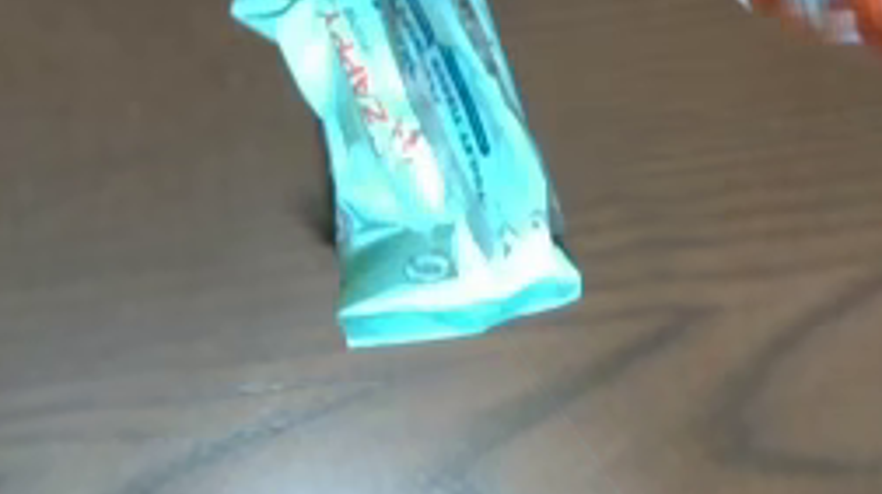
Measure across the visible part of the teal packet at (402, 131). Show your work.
True size ≈ 5.5 cm
Edges: (329, 157), (515, 94)
Size in pixels = √((515 - 329)² + (157 - 94)²) = 196 px
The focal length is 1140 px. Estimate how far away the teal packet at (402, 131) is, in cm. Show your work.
Distance = focal length × true size / size in pixels = 1140 × 5.5 / 196 = 32.0 cm
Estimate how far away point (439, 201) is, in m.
0.309
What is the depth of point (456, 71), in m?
0.311
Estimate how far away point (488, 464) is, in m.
0.365
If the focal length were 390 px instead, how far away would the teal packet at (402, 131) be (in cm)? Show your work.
Distance = focal length × true size / size in pixels = 390 × 5.5 / 196 = 10.9 cm
